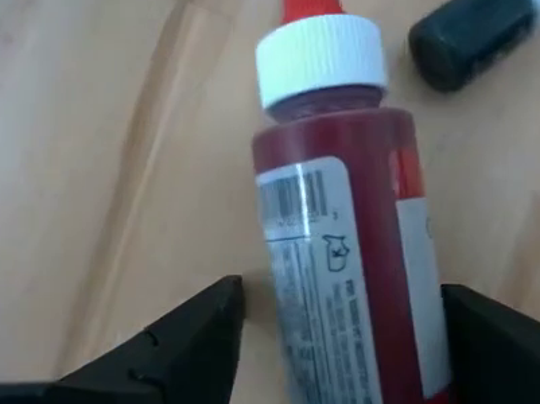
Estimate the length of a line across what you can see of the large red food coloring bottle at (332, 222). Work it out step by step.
True size ≈ 3.1 cm
Opposite edges: (265, 233), (426, 207)
Size in the image = sqrt((426 - 265)^2 + (233 - 207)^2) = 163 px
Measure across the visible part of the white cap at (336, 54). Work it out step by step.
True size ≈ 2.5 cm
Opposite edges: (258, 67), (383, 47)
Size in the image = sqrt((383 - 258)^2 + (67 - 47)^2) = 127 px
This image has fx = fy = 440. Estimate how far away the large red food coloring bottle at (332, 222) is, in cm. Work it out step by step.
Distance from the camera = focal length * true size / size in the image = 440 * 3.1 / 163 = 8.4 cm
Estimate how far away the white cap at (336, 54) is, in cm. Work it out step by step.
Distance from the camera = focal length * true size / size in the image = 440 * 2.5 / 127 = 8.7 cm
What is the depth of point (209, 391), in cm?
7.8
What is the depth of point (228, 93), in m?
0.111
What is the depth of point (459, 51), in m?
0.095
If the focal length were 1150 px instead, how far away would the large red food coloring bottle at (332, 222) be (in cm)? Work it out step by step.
Distance from the camera = focal length * true size / size in the image = 1150 * 3.1 / 163 = 21.9 cm
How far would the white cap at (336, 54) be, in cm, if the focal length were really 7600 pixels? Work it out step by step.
Distance from the camera = focal length * true size / size in the image = 7600 * 2.5 / 127 = 149.6 cm
